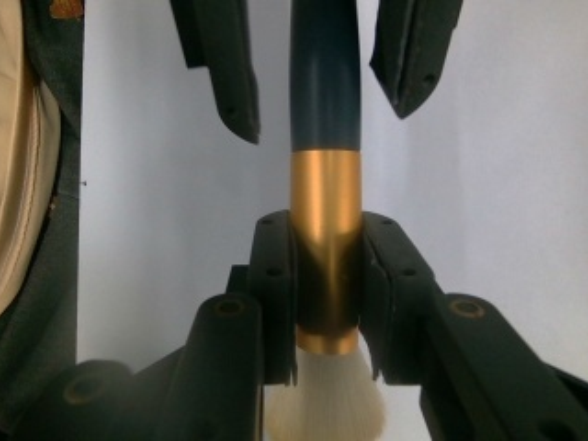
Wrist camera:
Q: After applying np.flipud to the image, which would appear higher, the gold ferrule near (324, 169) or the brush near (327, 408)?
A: the brush
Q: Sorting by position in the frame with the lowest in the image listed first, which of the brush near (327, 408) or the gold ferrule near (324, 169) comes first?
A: the brush
